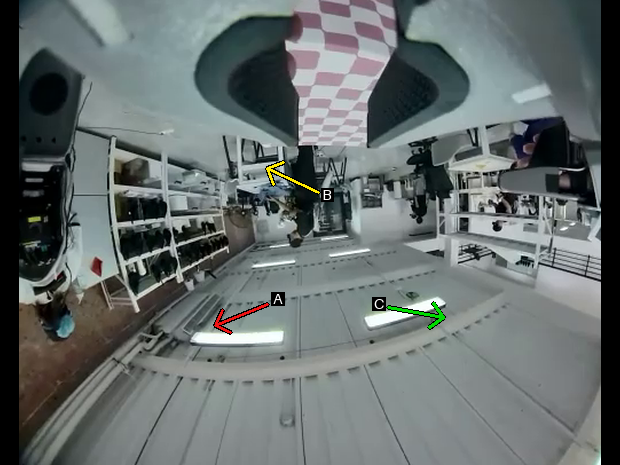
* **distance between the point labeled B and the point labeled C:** 10.7 ft.
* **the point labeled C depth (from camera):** 6.4 ft.
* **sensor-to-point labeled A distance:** 8.8 ft.
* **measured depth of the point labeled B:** 7.0 ft.
